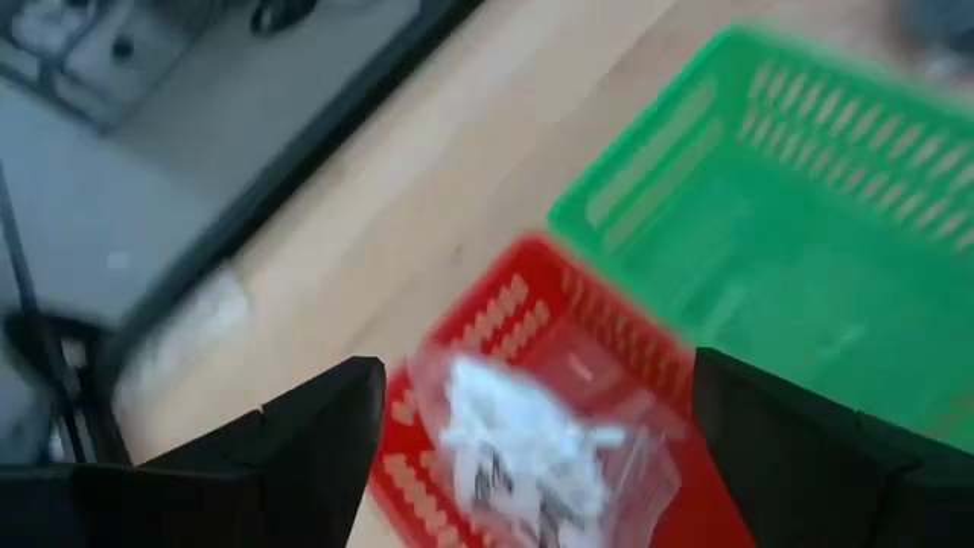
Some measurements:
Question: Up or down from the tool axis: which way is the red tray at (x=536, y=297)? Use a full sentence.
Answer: In the end effector's frame, pointing straight at the red tray at (x=536, y=297) requires the gripper to move down.

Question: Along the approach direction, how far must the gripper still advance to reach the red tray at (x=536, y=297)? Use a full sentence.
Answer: Moving straight along its axis, the tool tip reaches the level of the red tray at (x=536, y=297) after 0.094 meters.

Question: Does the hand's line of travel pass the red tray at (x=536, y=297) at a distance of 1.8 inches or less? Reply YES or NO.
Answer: YES

